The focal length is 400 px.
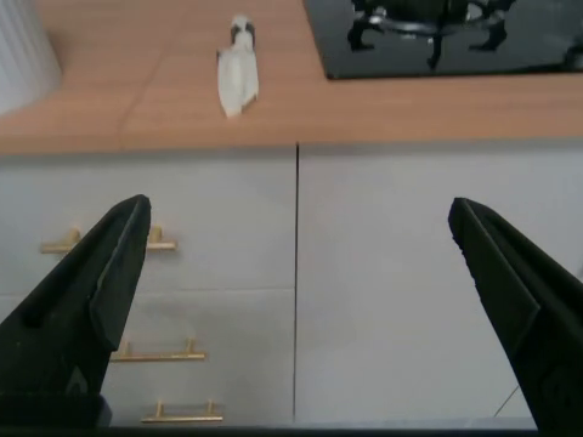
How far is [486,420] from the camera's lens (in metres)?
0.871

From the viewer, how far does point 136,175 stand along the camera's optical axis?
0.363 metres

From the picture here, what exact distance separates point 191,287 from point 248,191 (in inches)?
7.24

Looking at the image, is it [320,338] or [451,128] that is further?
[320,338]

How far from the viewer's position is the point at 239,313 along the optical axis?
1.838 feet

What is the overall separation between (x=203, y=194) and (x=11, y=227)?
21.3 cm

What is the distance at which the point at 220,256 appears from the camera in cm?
46.1

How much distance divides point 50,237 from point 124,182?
128 mm

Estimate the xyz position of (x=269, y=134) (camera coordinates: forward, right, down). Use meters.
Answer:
(0.344, -0.020, -0.073)

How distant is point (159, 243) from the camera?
43.1 cm

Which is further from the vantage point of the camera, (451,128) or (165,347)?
(165,347)

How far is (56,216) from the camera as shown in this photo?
0.395m

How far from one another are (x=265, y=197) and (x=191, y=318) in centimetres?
26.3

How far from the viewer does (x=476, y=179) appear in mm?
394

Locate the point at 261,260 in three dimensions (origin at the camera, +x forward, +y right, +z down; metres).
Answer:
(0.471, -0.036, 0.050)

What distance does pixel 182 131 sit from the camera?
34.0 centimetres

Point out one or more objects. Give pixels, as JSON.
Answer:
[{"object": "knife", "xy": [237, 74]}]
